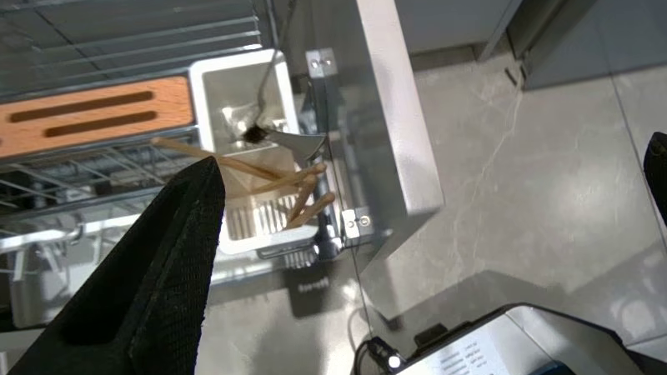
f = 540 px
<question>Camera-to-surface at (x=598, y=43) range?</question>
<answer>approx. 86.3 cm</answer>
<question>Not the pixel distance, the real one: how far is the surface at (x=353, y=304) from the surface at (x=453, y=248)?</question>
<answer>approx. 21.4 cm</answer>
<question>How far does the surface at (x=453, y=248) lie from the point of view of this shot?</question>
<answer>approx. 99.6 cm</answer>
